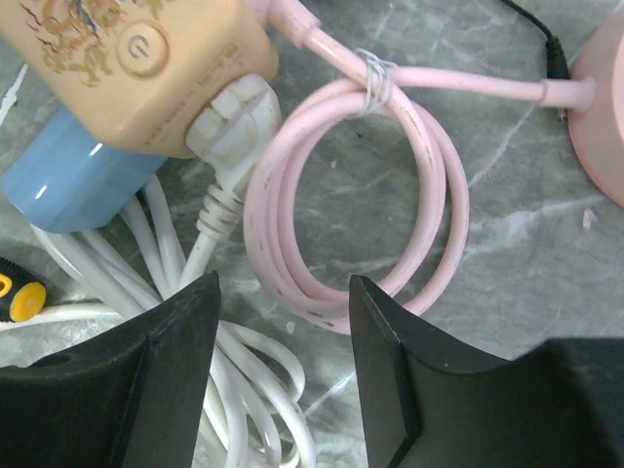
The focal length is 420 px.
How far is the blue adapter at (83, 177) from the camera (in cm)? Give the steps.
Real span ≈ 3.6 cm
Endpoints: (36, 138), (119, 208)
Span in pixels = √((119 − 36)² + (208 − 138)²) = 109 px
Depth = focal length × real span ÷ span in pixels = 420 × 3.6 ÷ 109 = 13.9 cm
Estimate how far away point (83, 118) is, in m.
0.117
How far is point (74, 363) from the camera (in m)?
0.073
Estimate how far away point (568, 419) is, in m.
0.038
